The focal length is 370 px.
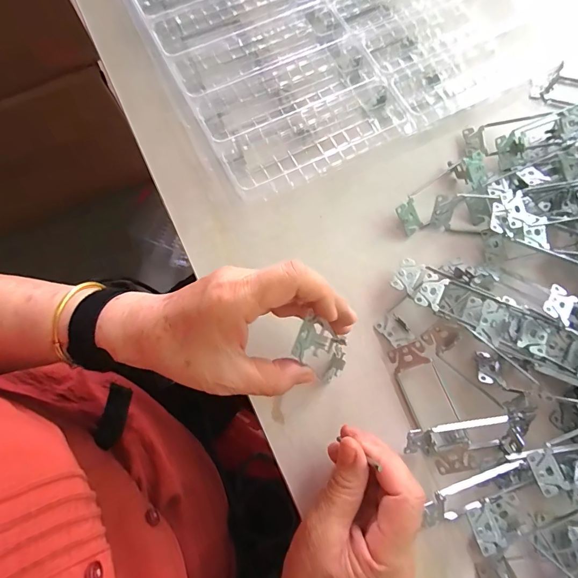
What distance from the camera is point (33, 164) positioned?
0.978 m

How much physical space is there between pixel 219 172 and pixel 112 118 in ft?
2.457

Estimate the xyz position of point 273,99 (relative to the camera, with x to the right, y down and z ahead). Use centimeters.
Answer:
(-1.5, -18.3, 35.5)

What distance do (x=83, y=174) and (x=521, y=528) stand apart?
47.18 inches

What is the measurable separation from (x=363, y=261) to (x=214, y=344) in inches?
7.11

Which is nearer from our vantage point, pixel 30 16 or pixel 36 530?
pixel 36 530

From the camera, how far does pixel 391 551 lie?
22.2 centimetres

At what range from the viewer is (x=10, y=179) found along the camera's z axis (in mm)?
985

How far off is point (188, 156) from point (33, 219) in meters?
0.992

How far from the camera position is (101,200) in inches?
44.60

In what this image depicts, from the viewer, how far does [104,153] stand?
3.317ft

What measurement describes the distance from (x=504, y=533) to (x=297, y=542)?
164 millimetres

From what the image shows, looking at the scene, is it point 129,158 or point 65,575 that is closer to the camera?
point 65,575

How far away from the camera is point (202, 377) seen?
23.8 centimetres

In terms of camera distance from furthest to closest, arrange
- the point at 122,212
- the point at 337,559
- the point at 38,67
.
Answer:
the point at 122,212, the point at 38,67, the point at 337,559

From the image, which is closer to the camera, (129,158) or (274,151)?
(274,151)

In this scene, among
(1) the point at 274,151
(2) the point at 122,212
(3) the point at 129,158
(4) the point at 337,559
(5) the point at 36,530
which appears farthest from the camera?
(2) the point at 122,212

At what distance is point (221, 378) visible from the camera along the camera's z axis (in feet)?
0.779

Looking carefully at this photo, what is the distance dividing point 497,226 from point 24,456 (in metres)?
0.378

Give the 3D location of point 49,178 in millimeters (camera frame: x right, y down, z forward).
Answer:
(-665, -307, 1023)

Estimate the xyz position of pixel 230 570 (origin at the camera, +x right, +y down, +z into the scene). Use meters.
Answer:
(-0.054, 0.261, 0.341)

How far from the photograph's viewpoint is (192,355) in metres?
0.234

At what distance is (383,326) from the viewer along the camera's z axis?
1.096 ft
